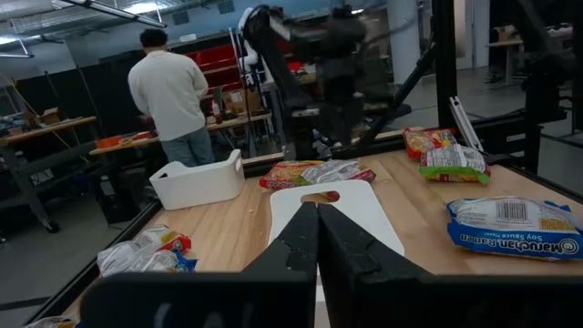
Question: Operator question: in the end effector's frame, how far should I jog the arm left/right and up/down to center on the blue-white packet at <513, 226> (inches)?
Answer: It's 9.4 in to the right and 4.8 in down.

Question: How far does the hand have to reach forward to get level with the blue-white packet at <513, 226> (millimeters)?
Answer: 195 mm ahead.

